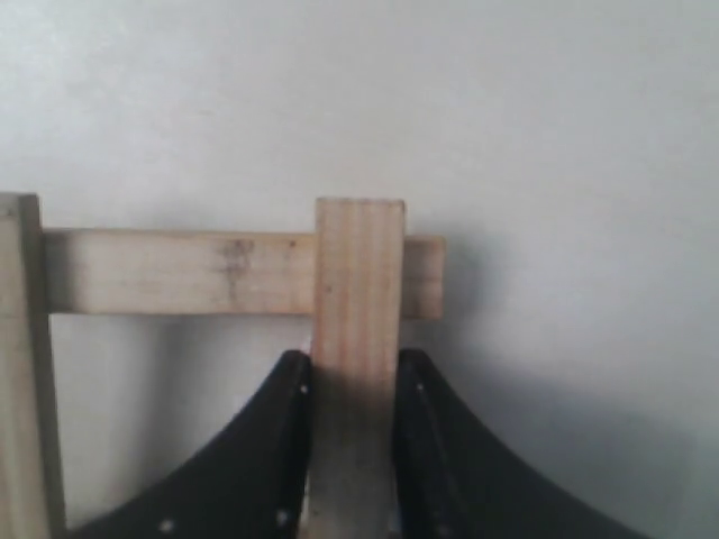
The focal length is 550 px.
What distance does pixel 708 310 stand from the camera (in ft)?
0.413

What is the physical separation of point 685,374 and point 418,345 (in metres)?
0.061

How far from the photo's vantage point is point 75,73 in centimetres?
14.5

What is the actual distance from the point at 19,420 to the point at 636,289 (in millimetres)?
130

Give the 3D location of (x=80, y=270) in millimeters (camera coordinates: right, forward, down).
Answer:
(-50, 100, 4)

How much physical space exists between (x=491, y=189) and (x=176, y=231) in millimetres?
72

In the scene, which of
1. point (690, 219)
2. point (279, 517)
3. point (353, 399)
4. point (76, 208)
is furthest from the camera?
point (76, 208)

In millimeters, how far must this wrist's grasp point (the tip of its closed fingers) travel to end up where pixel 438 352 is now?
26

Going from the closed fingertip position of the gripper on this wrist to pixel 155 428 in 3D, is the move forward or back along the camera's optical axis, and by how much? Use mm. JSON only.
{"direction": "forward", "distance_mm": 25}

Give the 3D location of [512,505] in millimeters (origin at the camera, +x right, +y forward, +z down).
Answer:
(18, 65, 30)

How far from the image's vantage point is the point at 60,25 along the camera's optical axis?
14.5 centimetres

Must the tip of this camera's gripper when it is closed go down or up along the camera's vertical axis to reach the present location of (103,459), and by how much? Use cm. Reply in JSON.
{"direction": "down", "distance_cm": 2.4}

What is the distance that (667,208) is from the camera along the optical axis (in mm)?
126

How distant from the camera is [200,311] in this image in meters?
0.102

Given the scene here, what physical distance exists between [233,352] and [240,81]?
68 millimetres

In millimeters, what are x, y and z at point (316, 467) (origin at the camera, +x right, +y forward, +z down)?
(-6, 73, 29)

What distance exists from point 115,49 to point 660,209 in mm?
138

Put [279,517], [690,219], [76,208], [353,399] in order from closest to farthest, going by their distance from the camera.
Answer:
1. [279,517]
2. [353,399]
3. [690,219]
4. [76,208]

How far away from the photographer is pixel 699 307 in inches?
4.97

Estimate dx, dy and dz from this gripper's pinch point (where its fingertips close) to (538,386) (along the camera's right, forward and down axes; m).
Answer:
(0.043, 0.012, 0.001)

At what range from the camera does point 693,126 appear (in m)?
0.125

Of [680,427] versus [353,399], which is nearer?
[353,399]

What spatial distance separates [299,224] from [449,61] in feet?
0.175

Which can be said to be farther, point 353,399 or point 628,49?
point 628,49

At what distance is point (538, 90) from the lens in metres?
0.129

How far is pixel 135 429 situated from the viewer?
0.146 metres

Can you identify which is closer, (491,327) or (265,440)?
(265,440)
